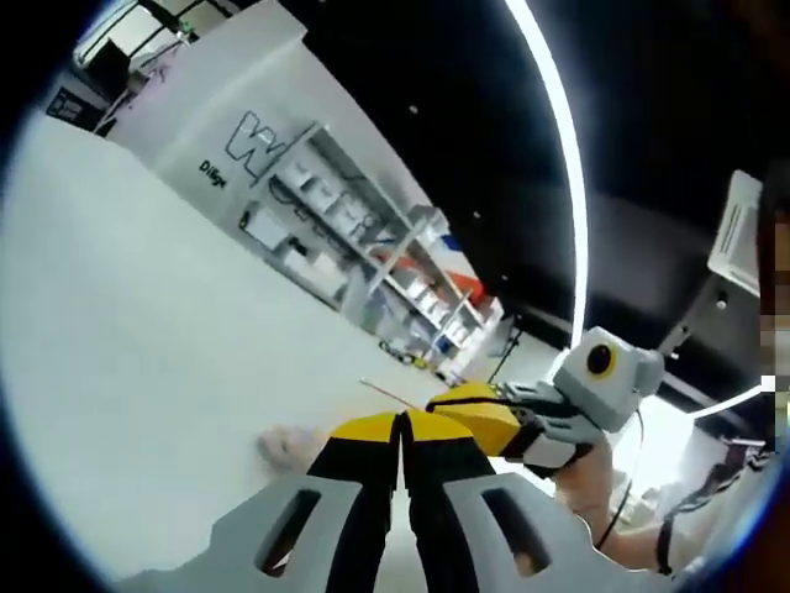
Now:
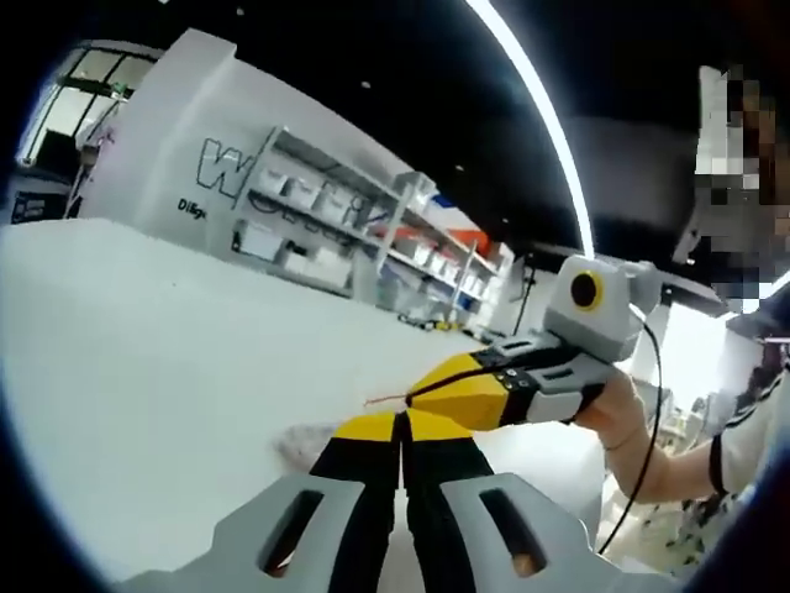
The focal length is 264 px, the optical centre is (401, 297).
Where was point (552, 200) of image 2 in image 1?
[555, 268]
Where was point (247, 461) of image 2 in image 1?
[229, 456]
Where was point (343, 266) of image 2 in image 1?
[338, 277]
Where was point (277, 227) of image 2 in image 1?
[286, 220]
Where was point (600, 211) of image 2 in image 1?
[598, 289]
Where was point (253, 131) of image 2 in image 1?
[294, 119]
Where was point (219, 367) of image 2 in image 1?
[211, 347]
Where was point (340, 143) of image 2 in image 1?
[370, 158]
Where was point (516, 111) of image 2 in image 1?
[545, 174]
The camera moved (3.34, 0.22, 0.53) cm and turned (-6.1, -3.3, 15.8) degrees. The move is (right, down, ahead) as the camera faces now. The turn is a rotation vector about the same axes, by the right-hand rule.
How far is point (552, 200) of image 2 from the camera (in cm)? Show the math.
In image 1: (555, 268)
Lens distortion: too large to triangulate
Depth by eye: about 337.3 cm
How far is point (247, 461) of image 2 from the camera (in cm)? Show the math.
In image 1: (229, 456)
Lens distortion: too large to triangulate
Depth by eye: about 13.7 cm
